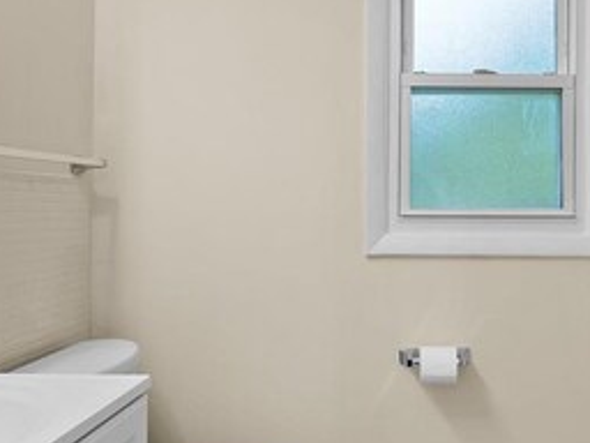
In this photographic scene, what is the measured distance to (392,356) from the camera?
2186 mm

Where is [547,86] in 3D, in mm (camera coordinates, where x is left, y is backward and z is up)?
(-762, -2155, 407)

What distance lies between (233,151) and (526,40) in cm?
95

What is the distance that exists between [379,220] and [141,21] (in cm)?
91

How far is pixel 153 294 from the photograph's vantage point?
2285 mm

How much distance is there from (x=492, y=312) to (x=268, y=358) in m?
0.68

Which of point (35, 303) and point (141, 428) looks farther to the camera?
point (35, 303)

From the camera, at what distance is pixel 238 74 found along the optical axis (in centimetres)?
224

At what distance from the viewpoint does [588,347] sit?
2.10 meters

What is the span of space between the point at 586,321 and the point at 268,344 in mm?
945

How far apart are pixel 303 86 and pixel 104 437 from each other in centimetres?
123

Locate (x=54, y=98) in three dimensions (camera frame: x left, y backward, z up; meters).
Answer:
(0.62, -2.10, 0.33)

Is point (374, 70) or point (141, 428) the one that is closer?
point (141, 428)

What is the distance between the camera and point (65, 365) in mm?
1935

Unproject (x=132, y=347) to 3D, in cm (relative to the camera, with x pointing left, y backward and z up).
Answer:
(43, -214, -34)

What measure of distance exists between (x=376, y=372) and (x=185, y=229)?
705mm

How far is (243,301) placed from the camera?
7.38 ft

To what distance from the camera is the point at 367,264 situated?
2.20m

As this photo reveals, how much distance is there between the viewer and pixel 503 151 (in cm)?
222

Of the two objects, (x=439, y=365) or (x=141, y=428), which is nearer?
(x=141, y=428)

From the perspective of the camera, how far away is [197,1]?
226 centimetres
